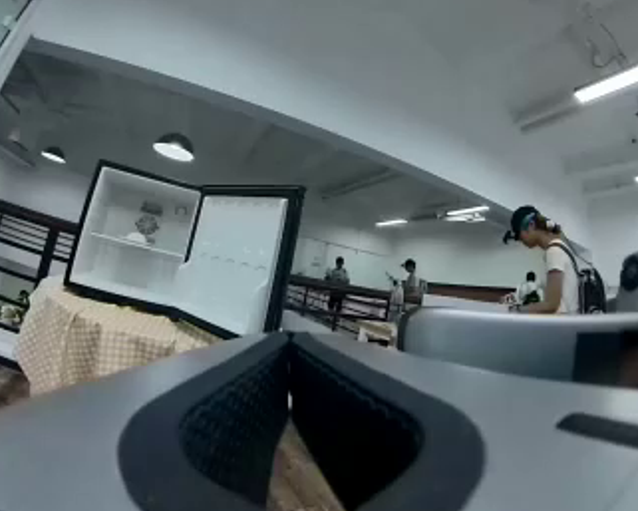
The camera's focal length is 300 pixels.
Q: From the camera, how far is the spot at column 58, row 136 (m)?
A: 3.386 m.
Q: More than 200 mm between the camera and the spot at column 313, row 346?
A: No.
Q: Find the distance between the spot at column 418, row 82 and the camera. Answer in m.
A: 2.792 m.
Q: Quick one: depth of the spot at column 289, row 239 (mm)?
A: 782 mm.
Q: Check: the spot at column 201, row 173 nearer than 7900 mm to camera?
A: Yes.
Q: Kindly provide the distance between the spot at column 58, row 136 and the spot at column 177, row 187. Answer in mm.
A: 4552 mm.
